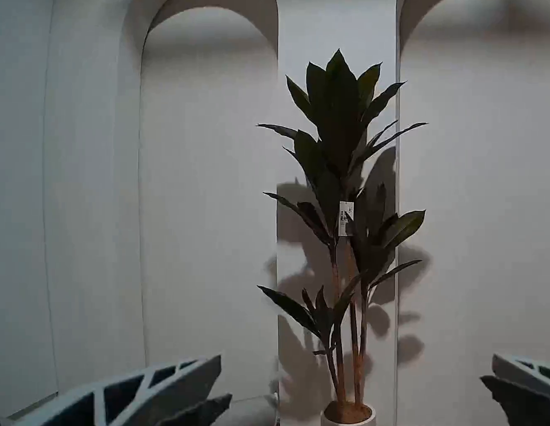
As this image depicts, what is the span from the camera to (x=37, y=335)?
2.033 m

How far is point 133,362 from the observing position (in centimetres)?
204.5

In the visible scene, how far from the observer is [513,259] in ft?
5.108

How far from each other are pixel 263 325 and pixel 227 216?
543mm

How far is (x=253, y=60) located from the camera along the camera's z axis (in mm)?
1945

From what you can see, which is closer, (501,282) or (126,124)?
(501,282)

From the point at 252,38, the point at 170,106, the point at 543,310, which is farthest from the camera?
the point at 170,106

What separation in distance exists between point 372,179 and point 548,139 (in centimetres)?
78.9

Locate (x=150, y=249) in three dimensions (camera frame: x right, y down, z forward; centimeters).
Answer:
(-62.7, 17.9, 211.8)

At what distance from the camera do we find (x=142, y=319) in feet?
6.943

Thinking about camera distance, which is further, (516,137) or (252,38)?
(252,38)

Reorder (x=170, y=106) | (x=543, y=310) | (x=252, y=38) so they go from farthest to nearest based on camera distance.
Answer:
1. (x=170, y=106)
2. (x=252, y=38)
3. (x=543, y=310)

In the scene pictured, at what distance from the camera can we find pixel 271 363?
6.217ft

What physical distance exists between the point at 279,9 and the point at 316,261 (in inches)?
41.91

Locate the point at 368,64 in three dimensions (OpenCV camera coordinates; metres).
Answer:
(0.357, -0.602, 1.598)

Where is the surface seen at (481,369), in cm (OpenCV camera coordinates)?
(88.9, 69.0, 159.1)

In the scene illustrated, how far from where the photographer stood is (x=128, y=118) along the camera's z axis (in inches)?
81.29

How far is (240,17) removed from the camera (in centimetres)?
197.4

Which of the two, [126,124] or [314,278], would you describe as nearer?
[314,278]

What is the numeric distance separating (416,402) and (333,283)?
2.327 feet

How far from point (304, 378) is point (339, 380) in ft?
0.670

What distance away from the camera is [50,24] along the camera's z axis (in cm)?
208.2

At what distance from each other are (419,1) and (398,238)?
1.081 metres
